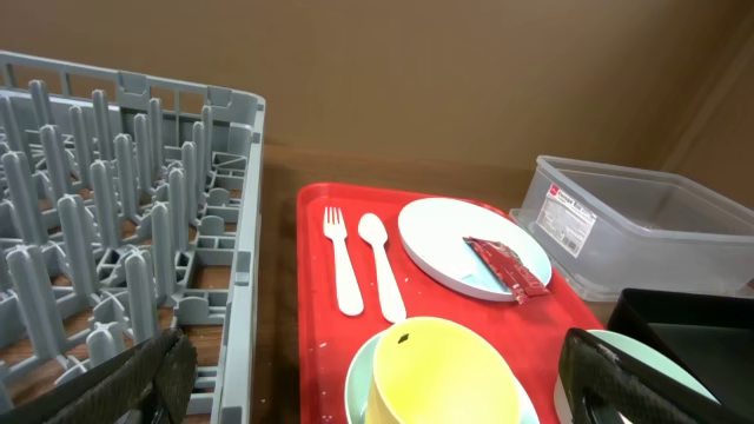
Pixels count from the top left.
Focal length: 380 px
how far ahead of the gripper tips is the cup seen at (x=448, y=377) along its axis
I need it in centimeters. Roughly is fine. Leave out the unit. 8
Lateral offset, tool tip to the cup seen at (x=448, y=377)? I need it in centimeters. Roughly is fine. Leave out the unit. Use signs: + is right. 4
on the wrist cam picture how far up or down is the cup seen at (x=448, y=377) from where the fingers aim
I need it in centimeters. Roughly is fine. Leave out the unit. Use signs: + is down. 11
